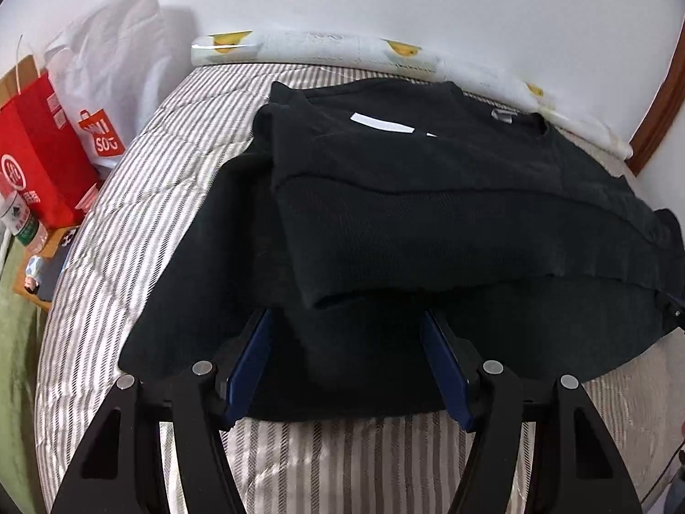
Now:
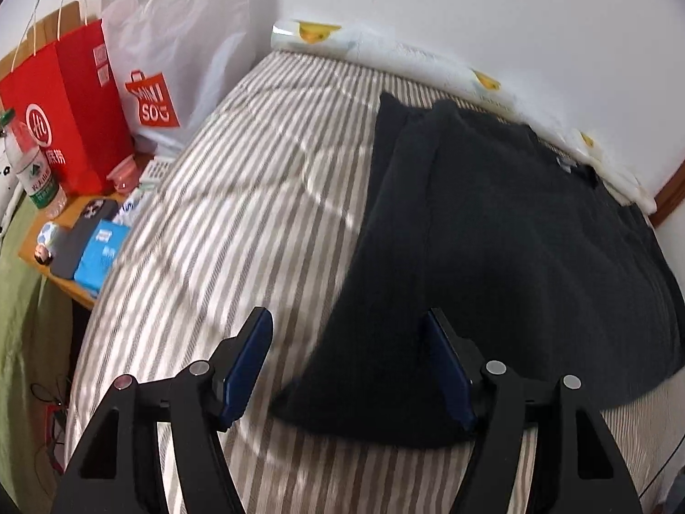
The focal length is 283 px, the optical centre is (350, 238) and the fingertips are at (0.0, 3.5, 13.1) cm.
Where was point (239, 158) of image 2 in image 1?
[154, 169]
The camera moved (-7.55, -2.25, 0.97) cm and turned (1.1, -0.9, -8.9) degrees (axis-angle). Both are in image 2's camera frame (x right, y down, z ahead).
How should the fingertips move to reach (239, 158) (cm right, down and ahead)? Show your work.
Match in image 1: (154, 169)
Lens distortion: too large to triangulate
Depth ≈ 19.1 cm
Right of the camera ≈ -8.1 cm
Down from the camera ≈ -5.8 cm
From the fingertips = (right, down, depth) - fingertips = (-8.1, -5.8, 19.1) - (0.0, 3.5, 13.1) = (-8.1, -9.3, 6.0) cm
Would closing now pinch that exact spot? no
